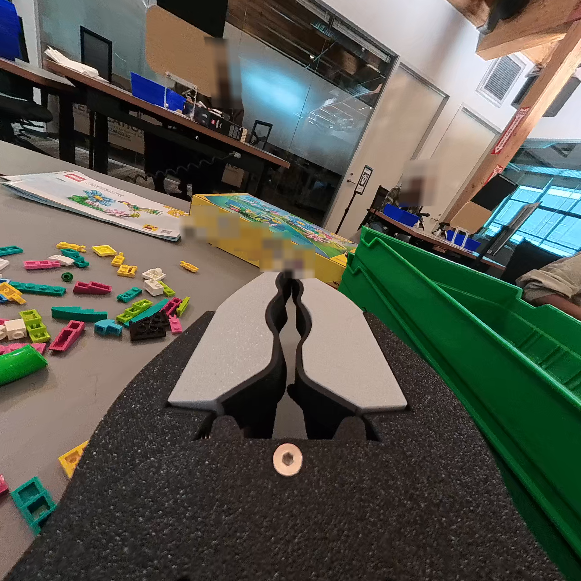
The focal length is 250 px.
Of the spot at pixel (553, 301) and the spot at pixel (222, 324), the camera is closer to the spot at pixel (222, 324).
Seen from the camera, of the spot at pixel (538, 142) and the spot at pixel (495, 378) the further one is the spot at pixel (538, 142).
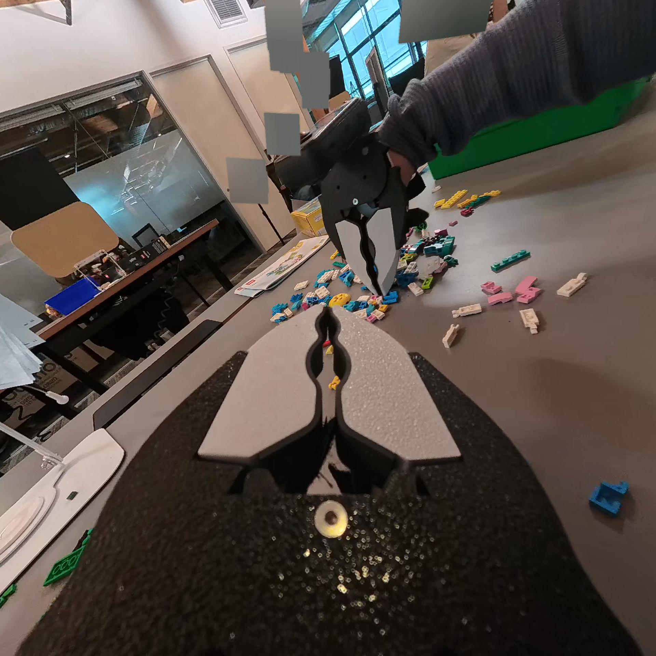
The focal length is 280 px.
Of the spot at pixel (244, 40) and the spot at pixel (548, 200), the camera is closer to the spot at pixel (548, 200).
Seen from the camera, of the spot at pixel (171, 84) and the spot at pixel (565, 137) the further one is the spot at pixel (171, 84).
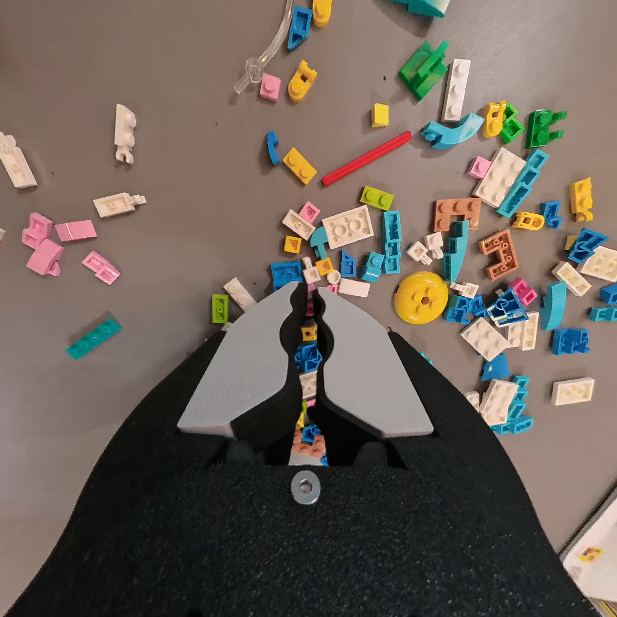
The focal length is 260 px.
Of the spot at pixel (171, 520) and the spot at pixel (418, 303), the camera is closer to the spot at pixel (171, 520).
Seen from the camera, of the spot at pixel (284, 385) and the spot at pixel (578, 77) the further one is the spot at pixel (578, 77).
